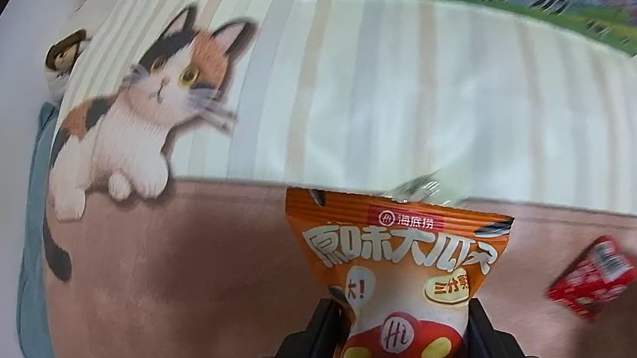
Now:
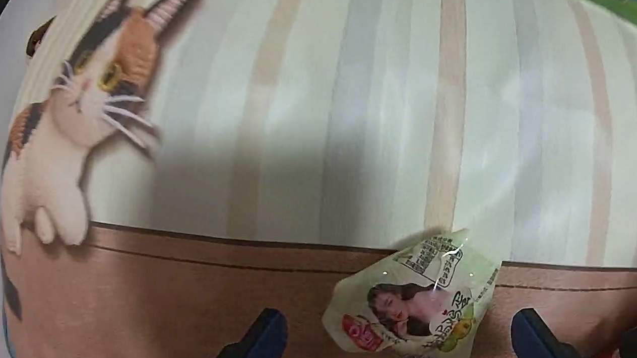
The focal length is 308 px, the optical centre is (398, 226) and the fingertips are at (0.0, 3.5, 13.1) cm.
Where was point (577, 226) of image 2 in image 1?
[519, 181]
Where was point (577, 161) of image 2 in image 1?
[516, 134]
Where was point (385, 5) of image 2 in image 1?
[383, 33]
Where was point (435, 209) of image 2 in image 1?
[418, 171]
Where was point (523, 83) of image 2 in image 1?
[476, 81]
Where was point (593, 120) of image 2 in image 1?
[528, 103]
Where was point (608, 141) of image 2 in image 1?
[542, 118]
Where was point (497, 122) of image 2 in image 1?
[459, 109]
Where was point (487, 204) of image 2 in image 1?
[452, 167]
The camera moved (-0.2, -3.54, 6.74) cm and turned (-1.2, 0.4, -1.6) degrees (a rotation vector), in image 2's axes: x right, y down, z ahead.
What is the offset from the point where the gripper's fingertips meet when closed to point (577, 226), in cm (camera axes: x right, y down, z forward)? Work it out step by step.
Same point in image 1: (519, 181)
Lens distortion: too large to triangulate
Depth by eye ≈ 12.3 cm
Right of the camera ≈ 8.1 cm
Down from the camera ≈ 0.0 cm
From the fingertips = (right, down, depth) - fingertips = (8.1, 0.0, 12.3) - (0.0, 3.5, 13.1) = (8.1, -3.5, -0.8) cm
Is that point where the fingertips would close? no
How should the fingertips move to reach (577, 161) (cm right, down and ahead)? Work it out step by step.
Same point in image 1: (516, 134)
Lens distortion: too large to triangulate
Depth by eye ≈ 12.2 cm
Right of the camera ≈ 8.2 cm
Down from the camera ≈ -3.0 cm
From the fingertips = (right, down, depth) - fingertips = (8.2, -3.0, 12.2) - (0.0, 3.5, 13.1) = (8.2, -6.5, -0.9) cm
Is that point where the fingertips would close? no
